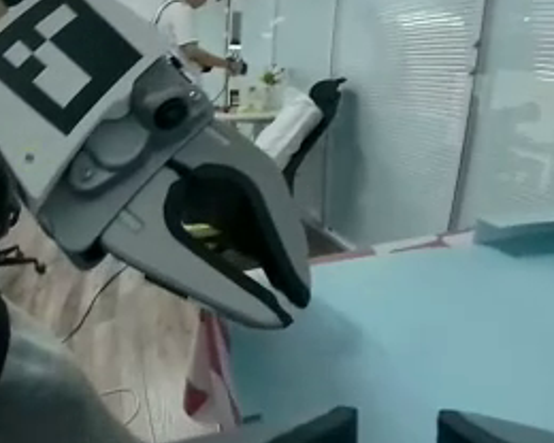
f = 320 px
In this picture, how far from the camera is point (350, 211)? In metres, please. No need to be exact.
1.97 metres

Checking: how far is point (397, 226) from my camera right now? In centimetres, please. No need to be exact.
155 centimetres

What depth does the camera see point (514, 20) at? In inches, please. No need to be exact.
31 inches

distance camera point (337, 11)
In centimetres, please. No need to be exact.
180 centimetres

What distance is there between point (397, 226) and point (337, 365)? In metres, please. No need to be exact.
1.48 metres

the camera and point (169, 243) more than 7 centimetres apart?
yes

